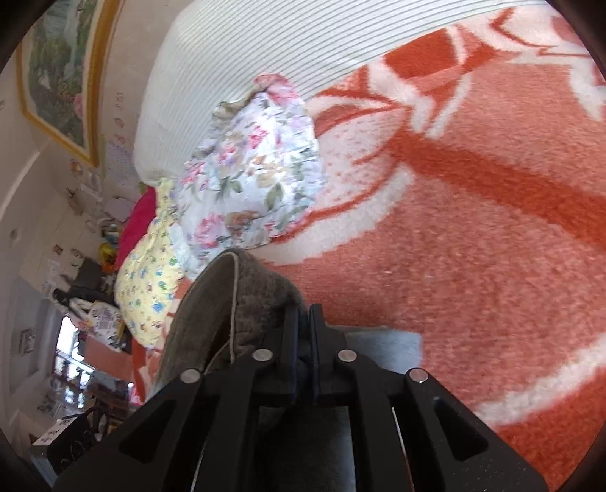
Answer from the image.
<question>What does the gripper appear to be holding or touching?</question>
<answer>The gripper appears to be touching a dark grey piece of fabric.</answer>
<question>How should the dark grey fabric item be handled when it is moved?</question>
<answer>It should be gripped firmly by a fold and lifted slowly so that it does not snag on the surface beneath it.</answer>
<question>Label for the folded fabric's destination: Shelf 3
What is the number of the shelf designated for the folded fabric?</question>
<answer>Shelf 3</answer>
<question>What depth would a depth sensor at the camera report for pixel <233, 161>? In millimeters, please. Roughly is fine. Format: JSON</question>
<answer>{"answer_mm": 374}</answer>
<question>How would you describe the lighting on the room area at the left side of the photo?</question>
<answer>It is rather dim, with a bright patch near the lower left.</answer>
